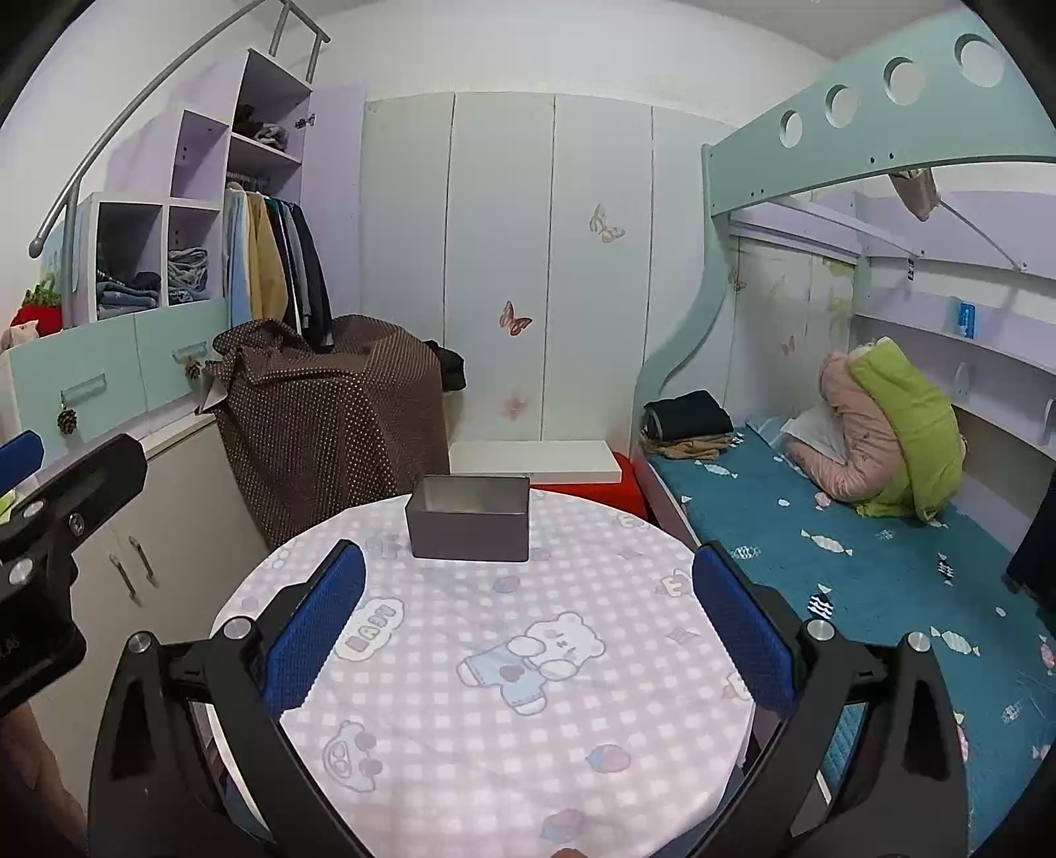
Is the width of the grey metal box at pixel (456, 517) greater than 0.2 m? No
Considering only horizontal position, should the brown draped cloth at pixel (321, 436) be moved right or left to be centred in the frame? Right
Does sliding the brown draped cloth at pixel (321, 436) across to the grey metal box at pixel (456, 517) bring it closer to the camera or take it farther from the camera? Closer
